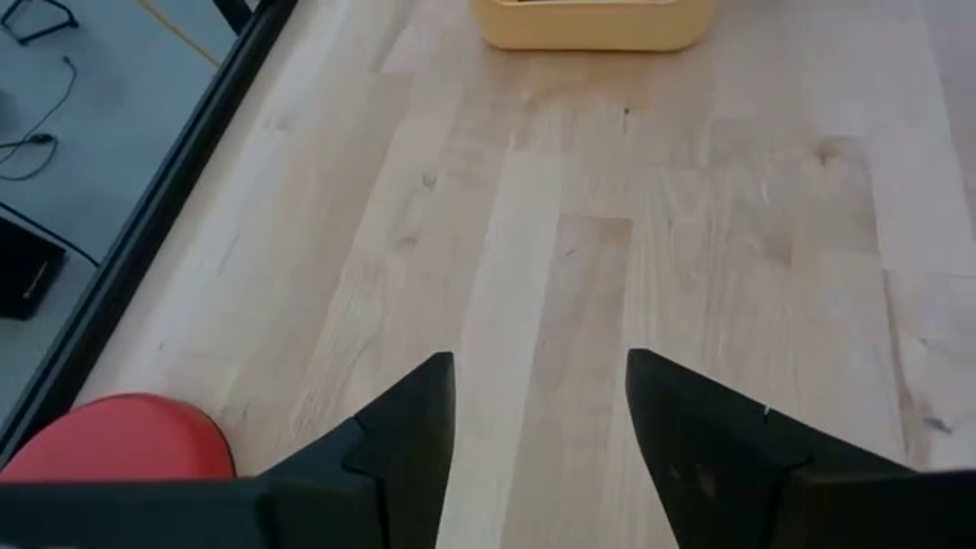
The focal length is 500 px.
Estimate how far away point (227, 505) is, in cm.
3.5
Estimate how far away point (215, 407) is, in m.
0.31
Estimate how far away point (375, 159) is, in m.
0.38
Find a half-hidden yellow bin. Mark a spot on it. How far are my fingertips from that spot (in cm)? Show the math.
Where the fingertips would meet: at (537, 365), depth ≈ 11.0 cm
Half-hidden yellow bin: at (648, 25), depth ≈ 35.1 cm
Forward = object depth − fingertip depth = 35.1 − 11.0 = 24.1 cm
Right of the fingertips ≈ 10.2 cm
Down from the fingertips ≈ -20.1 cm
Straight-line distance = √(forward² + right² + down²) = √(24.1² + 10.2² + (-20.1)²) = 33.0 cm
